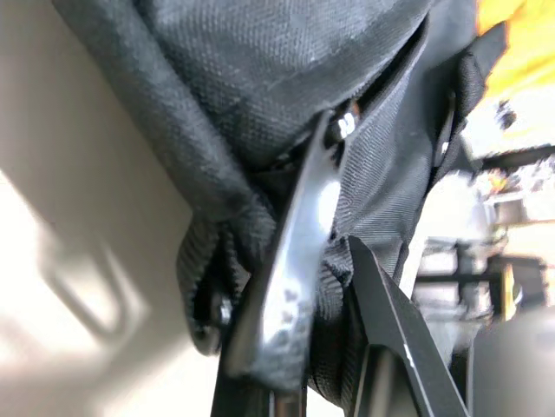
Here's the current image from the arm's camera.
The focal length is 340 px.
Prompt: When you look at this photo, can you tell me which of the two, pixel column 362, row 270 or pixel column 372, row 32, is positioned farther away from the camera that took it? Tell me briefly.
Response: Pixel column 372, row 32 is deeper.

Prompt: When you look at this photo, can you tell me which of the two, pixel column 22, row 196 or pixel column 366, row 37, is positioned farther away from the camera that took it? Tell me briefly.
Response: Pixel column 366, row 37 is deeper.

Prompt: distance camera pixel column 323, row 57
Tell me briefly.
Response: Roughly 0.076m.

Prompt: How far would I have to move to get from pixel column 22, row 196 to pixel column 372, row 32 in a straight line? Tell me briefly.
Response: The distance is about 0.091m.

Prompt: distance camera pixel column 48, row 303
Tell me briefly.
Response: Approximately 0.071m.

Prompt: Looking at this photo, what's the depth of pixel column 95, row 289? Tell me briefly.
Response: 0.078m or so.

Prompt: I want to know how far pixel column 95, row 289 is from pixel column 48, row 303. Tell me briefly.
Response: Roughly 0.009m in a straight line.

